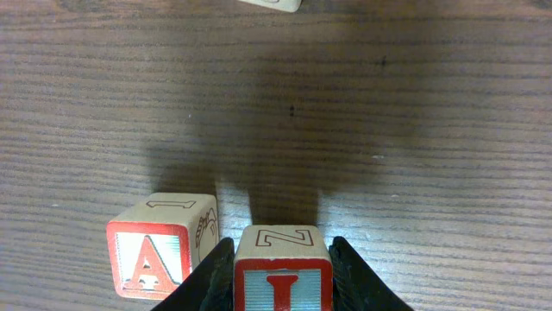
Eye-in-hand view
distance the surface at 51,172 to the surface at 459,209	0.18 m
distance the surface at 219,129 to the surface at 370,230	0.07 m
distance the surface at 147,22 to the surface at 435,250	0.15 m
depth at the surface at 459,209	0.11 m
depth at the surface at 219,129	0.11 m
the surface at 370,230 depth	0.12 m
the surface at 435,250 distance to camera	0.12 m
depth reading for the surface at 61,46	0.11 m
